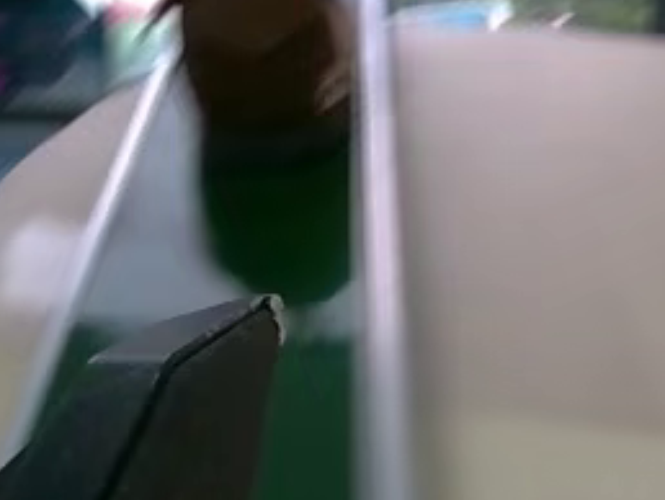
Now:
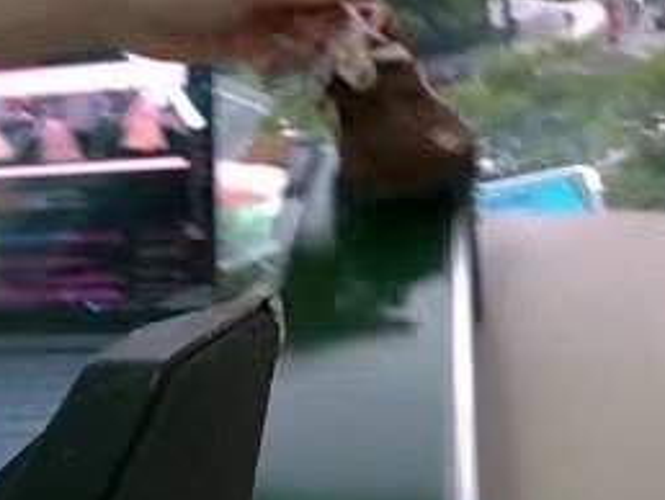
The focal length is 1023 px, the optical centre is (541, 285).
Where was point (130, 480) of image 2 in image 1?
on the gripper
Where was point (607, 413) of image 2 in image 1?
[518, 201]
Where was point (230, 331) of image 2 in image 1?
on the gripper
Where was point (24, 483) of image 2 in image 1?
on the gripper
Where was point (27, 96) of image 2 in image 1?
out of view
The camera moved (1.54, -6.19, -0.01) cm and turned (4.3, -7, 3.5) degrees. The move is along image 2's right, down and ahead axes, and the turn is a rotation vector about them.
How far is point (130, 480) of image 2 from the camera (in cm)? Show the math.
In image 1: it moves with the camera, so can't triangulate
Depth ~ 6.8 cm
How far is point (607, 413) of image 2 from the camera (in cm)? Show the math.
In image 1: (518, 201)
Lens distortion: small
With the camera's turn undone = (518, 201) rotated by (-4.3, 7, -3.5) degrees = (640, 276)
Shift in y = 276 - 413 = -137 px
Pixels from centre = 276 - 285 = -9 px
Depth = (focal length * move down - pixels from centre * move ahead) / shift = (1023 * (-6.19) - (-9) * (-0.01)) / (-137) = (-6332.37 - 0.09) / (-137) = -6332.46 / (-137) = 46.2 cm
